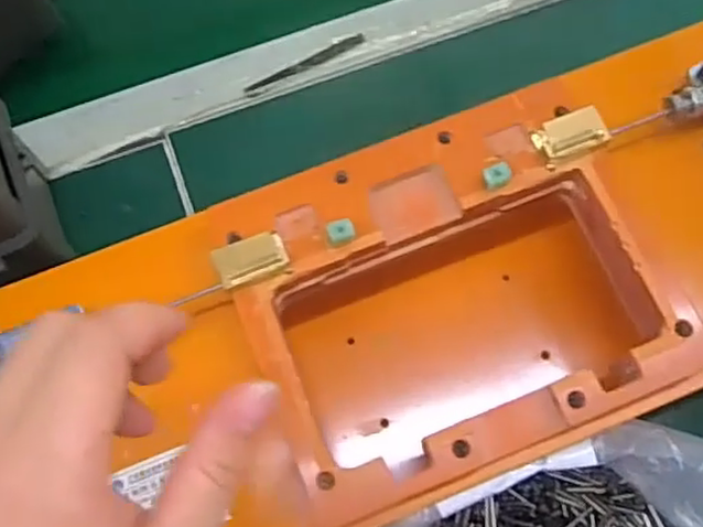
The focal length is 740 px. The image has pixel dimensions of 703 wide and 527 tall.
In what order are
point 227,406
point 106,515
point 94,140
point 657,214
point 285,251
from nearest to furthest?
1. point 106,515
2. point 227,406
3. point 285,251
4. point 657,214
5. point 94,140

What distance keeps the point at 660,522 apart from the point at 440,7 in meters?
0.355

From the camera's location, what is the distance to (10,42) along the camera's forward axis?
0.476 meters

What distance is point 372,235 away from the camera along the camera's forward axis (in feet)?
1.152

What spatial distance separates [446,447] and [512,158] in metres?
0.143

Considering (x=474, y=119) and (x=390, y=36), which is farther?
(x=390, y=36)

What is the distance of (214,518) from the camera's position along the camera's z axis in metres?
0.203

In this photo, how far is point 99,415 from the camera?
0.190 metres

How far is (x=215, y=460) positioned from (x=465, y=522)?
19.0 centimetres

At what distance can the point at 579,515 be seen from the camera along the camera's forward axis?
35.7 centimetres

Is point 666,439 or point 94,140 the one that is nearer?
point 666,439

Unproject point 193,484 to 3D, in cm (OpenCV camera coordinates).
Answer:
(-4.3, 6.0, 20.1)

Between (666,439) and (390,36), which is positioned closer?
(666,439)

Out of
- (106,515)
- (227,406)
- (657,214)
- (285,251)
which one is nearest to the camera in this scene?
(106,515)

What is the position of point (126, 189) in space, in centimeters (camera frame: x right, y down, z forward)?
(-14.2, -4.7, 46.4)

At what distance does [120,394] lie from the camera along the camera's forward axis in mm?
198

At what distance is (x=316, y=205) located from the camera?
0.361 m

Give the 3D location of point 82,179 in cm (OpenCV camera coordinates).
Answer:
(-17.1, -5.4, 46.8)

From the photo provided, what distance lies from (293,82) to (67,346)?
1.078 ft

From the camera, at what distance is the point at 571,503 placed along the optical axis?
0.359 metres

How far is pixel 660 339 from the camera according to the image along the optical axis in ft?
1.100

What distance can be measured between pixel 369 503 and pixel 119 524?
0.525 feet

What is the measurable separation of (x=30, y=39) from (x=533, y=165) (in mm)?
345
